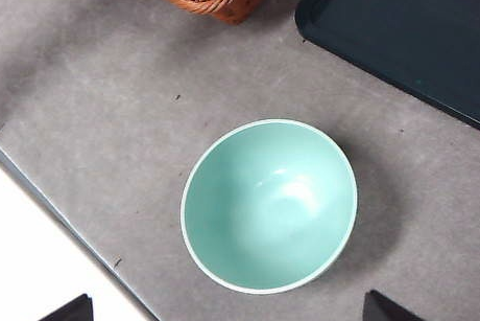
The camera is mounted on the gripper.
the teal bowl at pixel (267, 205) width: 11.7 cm
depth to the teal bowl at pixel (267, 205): 36.2 cm
